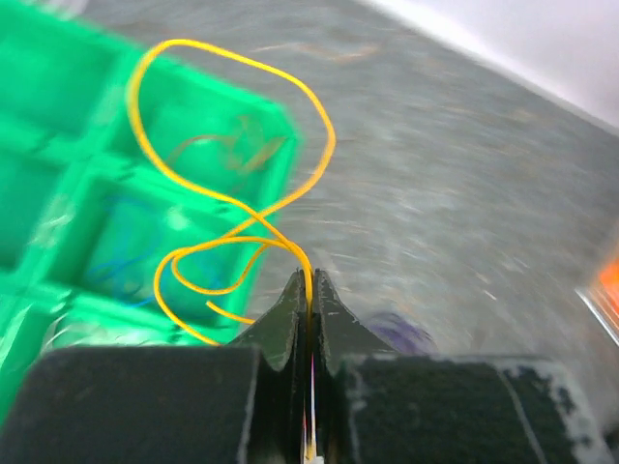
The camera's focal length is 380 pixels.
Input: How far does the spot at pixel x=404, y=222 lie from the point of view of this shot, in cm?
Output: 50.0
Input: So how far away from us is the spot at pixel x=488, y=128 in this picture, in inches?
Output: 22.5
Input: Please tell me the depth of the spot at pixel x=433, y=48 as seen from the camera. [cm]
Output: 56.7
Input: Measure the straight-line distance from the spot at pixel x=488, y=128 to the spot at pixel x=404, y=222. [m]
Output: 0.219
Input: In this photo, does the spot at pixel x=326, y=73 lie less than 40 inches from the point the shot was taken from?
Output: yes
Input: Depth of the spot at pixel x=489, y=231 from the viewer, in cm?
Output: 54.0
